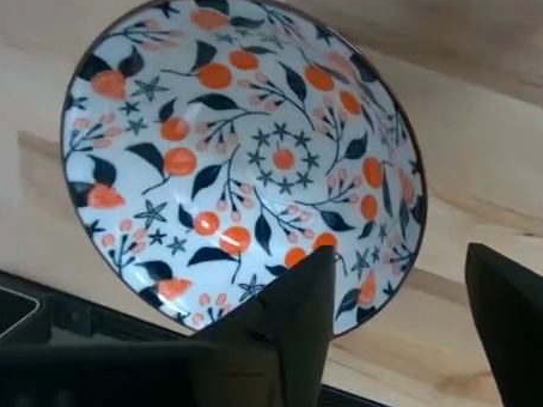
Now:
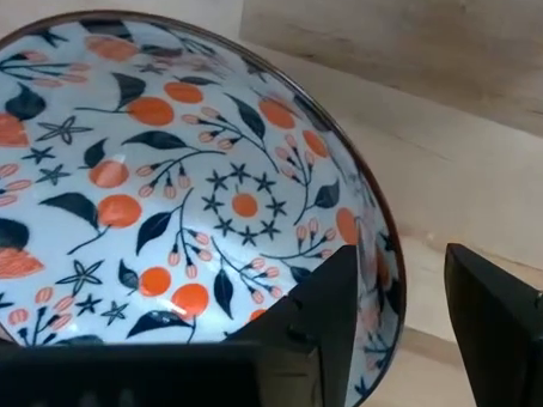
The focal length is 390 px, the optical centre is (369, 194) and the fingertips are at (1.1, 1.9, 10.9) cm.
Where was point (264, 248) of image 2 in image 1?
[299, 196]
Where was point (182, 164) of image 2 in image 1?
[233, 123]
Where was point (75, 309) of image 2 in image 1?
[148, 239]
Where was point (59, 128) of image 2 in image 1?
[146, 86]
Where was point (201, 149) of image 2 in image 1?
[250, 110]
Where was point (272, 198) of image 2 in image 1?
[307, 152]
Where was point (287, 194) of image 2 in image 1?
[321, 149]
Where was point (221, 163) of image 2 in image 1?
[266, 122]
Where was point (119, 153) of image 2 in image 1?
[184, 112]
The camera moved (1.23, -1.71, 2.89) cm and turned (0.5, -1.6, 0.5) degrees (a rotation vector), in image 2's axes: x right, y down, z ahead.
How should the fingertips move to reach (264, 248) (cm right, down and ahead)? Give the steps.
In image 1: (299, 196)
Lens distortion: small
Corrected for the turn = (299, 196) rotated by (-0.5, 1.6, -0.5) degrees = (310, 200)
Disparity in y = 200 − 248 = -48 px
Pixels from centre = 200 − 194 = 6 px
Depth = (focal length × move down − pixels from centre × move ahead) / disparity = (390 × (-1.71) − 6 × 2.89) / (-48) = (-666.9 − 17.34) / (-48) = -684.24 / (-48) = 14.3 cm
Right of the camera = (x − centre x) × depth / focal length = (264 − 369) × 14.3 / 390 = -3.9 cm
Down from the camera = (y − centre y) × depth / focal length = (248 − 194) × 14.3 / 390 = 2.0 cm
Offset = (right, down, depth) − fingertips = (-3.9, 2.0, 14.3) − (1.1, 1.9, 10.9) = (-5.0, 0.1, 3.4) cm
Is that point where the fingertips would close? no
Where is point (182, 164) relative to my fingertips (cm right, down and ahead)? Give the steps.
In image 1: (233, 123)
Lens distortion: small
Corrected for the turn = (233, 123) rotated by (-0.5, 1.6, -0.5) degrees = (245, 128)
Disparity in x = 245 − 182 = 63 px
Pixels from centre = 245 − 369 = -124 px
Depth = (focal length × move right − pixels from centre × move ahead) / disparity = (390 × 1.23 − (-124) × 2.89) / 63 = (479.7 − (-358.36)) / 63 = 838.06 / 63 = 13.3 cm
Right of the camera = (x − centre x) × depth / focal length = (182 − 369) × 13.3 / 390 = -6.4 cm
Down from the camera = (y − centre y) × depth / focal length = (164 − 194) × 13.3 / 390 = -1.0 cm
Offset = (right, down, depth) − fingertips = (-6.4, -1.0, 13.3) − (1.1, 1.9, 10.9) = (-7.5, -2.9, 2.4) cm
Is that point where the fingertips would close? no
